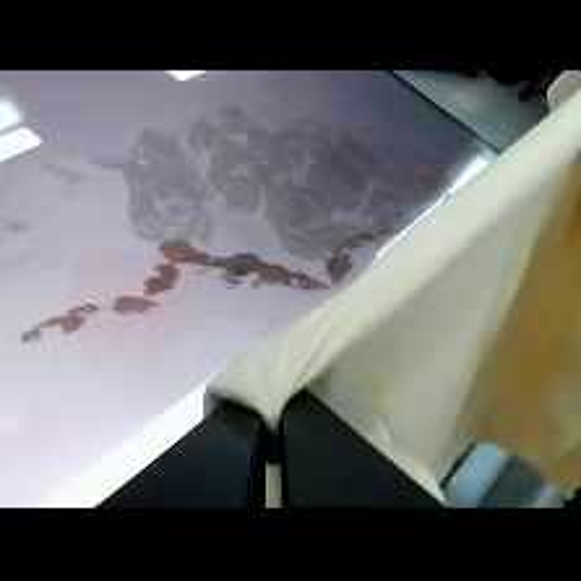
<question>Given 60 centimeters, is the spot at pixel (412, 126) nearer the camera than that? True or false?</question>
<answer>false</answer>
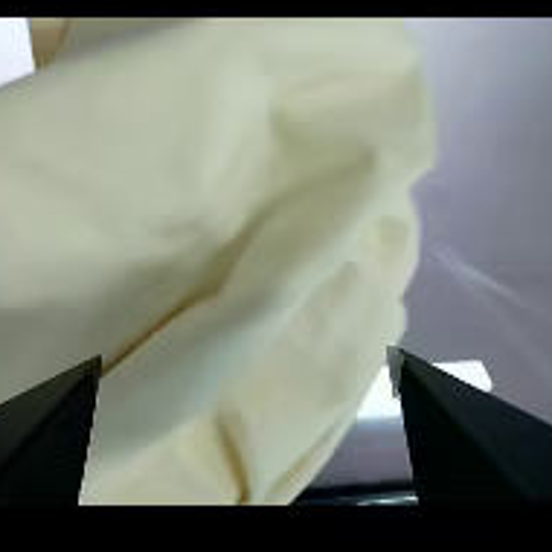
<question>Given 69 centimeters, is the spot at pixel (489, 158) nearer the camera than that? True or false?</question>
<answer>true</answer>
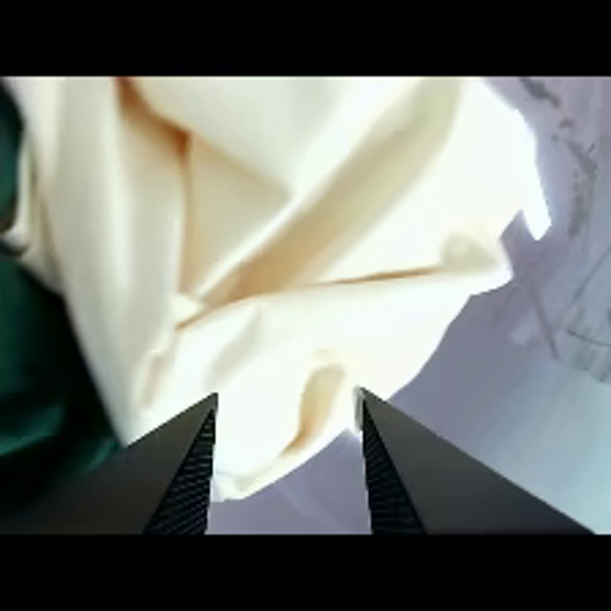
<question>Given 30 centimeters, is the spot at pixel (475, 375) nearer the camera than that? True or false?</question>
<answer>false</answer>
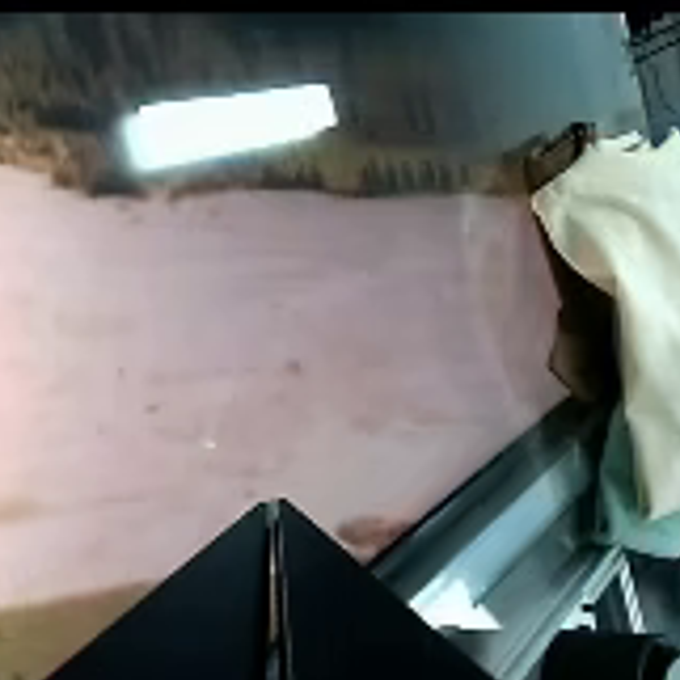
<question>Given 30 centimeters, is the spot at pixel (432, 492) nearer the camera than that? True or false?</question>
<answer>false</answer>
